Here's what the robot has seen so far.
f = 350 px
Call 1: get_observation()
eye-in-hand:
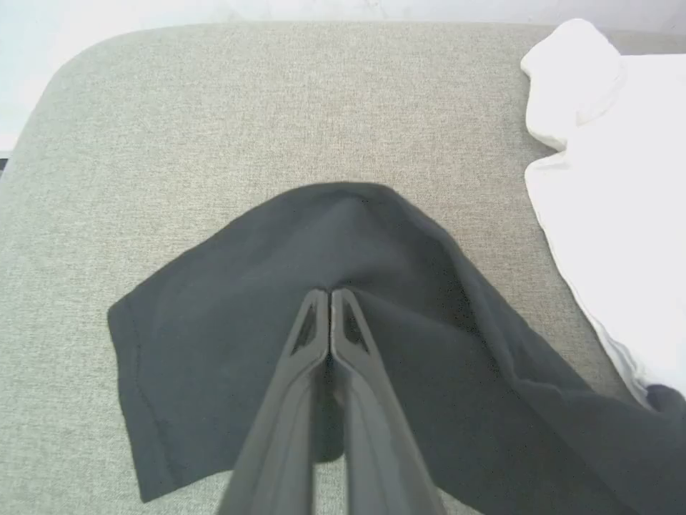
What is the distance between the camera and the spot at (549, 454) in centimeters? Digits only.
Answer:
15.2
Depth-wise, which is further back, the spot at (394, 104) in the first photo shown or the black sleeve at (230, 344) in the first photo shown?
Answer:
spot at (394, 104) in the first photo shown
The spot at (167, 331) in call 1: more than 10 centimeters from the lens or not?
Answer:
yes
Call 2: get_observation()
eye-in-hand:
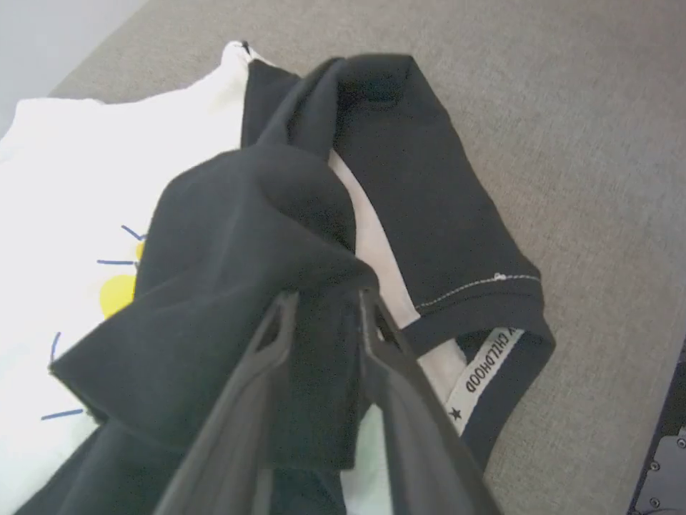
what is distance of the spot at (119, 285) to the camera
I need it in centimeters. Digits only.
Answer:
17.3
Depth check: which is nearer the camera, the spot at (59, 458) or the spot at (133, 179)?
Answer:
spot at (59, 458)
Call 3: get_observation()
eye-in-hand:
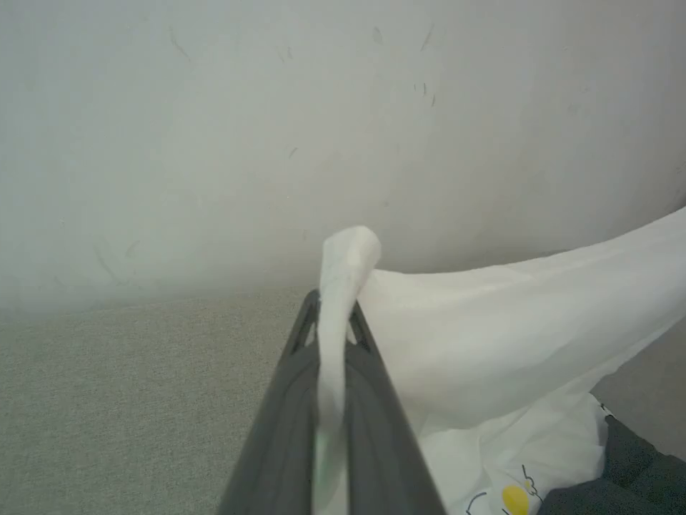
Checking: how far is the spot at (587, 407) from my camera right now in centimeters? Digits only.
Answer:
32.9
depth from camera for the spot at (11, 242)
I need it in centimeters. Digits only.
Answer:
40.1
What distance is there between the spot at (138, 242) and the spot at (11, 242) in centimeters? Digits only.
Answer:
13.8
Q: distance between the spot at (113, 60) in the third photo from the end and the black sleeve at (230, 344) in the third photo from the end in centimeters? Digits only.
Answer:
29.9
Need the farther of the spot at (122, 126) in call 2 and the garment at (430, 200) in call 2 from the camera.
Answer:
spot at (122, 126) in call 2
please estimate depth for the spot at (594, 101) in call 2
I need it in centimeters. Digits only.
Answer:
19.8
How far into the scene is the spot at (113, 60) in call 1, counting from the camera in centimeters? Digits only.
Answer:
30.3
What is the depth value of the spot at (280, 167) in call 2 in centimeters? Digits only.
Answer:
14.2
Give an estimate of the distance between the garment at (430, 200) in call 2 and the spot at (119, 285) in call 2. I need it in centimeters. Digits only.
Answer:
15.9
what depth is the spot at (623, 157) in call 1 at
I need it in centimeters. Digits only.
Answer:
22.6
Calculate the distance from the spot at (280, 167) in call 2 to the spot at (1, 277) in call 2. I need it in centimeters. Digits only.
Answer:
18.6
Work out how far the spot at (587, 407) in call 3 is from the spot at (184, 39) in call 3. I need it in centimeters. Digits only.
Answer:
51.7
